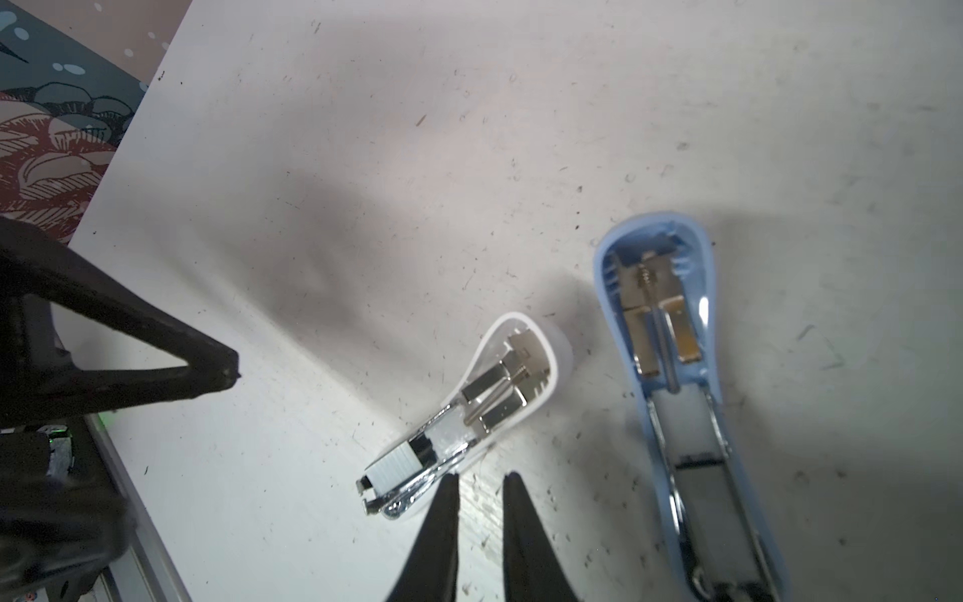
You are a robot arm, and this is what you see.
Q1. After trading the spots of the blue stapler located at (677,417) and the staples located at (396,464), which way would the blue stapler located at (677,417) have moved in the picture, right or left?
A1. left

Q2. Which side of the blue stapler located at (677,417) do I nudge, right or left, so it ends up farther from the middle of the image?
A2. left

